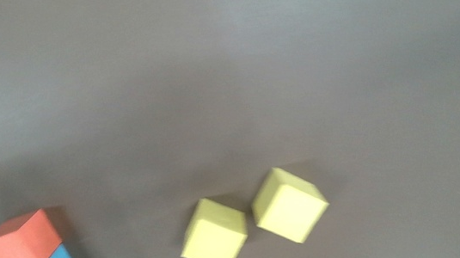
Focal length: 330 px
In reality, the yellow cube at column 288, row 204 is 85 mm wide.
